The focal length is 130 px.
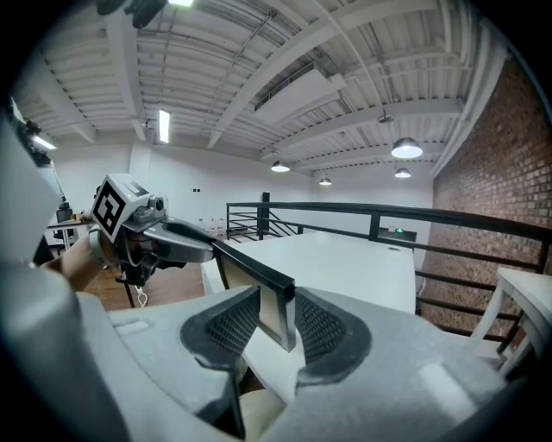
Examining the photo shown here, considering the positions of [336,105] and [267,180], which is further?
[267,180]

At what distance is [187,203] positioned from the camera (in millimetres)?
3334

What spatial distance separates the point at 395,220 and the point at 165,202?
8010 millimetres

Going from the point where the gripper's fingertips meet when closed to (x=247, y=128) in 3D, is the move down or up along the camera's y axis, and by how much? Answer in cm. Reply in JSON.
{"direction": "up", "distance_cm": 259.3}

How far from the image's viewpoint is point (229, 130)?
312.3 centimetres

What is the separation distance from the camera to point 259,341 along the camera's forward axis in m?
0.137

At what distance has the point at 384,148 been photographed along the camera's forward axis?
316.5cm

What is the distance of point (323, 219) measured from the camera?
597.6 cm

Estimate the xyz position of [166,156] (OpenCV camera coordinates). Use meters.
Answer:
(-3.077, -1.824, 2.787)

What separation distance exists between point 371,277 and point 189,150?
4605 millimetres

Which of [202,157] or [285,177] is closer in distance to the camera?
[202,157]

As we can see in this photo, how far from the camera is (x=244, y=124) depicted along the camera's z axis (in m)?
2.892

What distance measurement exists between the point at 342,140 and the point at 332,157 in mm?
1113

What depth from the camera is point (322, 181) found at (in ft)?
17.541

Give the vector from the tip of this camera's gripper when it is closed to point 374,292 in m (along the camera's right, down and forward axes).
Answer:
(0.225, 0.104, 0.123)

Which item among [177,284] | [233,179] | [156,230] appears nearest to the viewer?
[156,230]

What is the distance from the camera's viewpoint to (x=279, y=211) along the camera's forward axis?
514.5 centimetres

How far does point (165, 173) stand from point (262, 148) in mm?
3296

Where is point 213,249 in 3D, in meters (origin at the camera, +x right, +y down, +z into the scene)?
(-0.093, 0.041, 0.179)

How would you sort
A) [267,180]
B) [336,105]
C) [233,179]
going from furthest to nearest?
[267,180]
[233,179]
[336,105]

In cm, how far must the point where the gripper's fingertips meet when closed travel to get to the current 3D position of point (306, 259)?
35.8

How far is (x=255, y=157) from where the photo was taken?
4513 mm

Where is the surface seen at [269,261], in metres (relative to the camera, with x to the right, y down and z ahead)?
(-0.024, 0.128, 0.416)

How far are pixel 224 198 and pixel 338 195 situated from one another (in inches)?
194.39

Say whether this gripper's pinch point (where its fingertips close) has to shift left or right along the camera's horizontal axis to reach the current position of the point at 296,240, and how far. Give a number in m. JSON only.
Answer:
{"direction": "right", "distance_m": 0.111}

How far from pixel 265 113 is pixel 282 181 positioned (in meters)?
3.385

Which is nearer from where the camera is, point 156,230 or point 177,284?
point 156,230
